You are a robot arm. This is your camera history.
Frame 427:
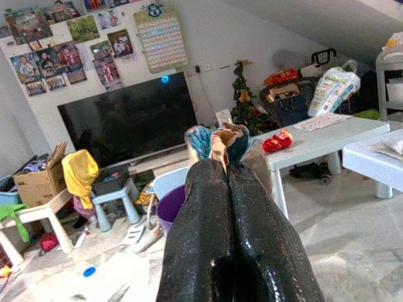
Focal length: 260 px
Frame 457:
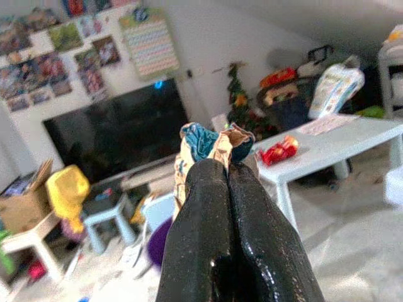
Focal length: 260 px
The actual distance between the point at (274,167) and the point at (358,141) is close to 419 mm.
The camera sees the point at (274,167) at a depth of 1173 mm.
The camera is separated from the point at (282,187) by 1122 mm.
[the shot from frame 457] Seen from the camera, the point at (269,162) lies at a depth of 1195 mm.
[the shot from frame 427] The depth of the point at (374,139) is 511 mm.
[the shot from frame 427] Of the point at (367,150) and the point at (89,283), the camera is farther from the point at (89,283).
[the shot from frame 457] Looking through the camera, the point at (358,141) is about 1200 mm away.
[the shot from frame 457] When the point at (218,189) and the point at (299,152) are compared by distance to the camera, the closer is the point at (218,189).
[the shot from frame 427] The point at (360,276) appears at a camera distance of 1021 mm.
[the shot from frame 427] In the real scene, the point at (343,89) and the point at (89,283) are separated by 2001 mm, point to point.
